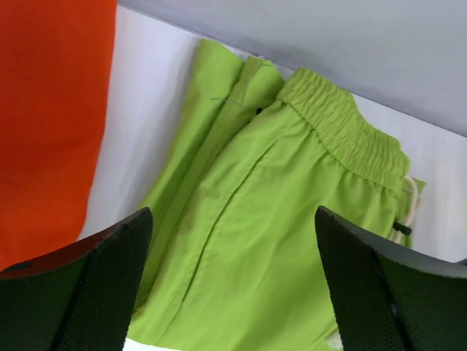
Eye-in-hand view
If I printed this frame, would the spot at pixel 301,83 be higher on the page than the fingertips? Yes.
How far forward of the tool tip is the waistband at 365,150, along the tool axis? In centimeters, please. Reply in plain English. Along the tool axis, the waistband at 365,150 sits beyond the tool tip by 12.7 cm.
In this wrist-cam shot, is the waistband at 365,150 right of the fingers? yes
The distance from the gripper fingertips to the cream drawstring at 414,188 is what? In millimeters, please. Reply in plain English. The gap between the jaw tips and the cream drawstring at 414,188 is about 254 mm.
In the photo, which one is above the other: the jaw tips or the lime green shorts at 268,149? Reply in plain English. In the photo, the lime green shorts at 268,149 is above the jaw tips.
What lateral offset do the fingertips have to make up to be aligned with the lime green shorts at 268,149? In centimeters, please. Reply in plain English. The sideways correction needed to align the end effector with the lime green shorts at 268,149 is 2.3 cm to the right.
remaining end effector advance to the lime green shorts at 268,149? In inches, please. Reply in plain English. Along the gripper's pointing direction, the lime green shorts at 268,149 lies ahead of the fingertips by 3.5 in.
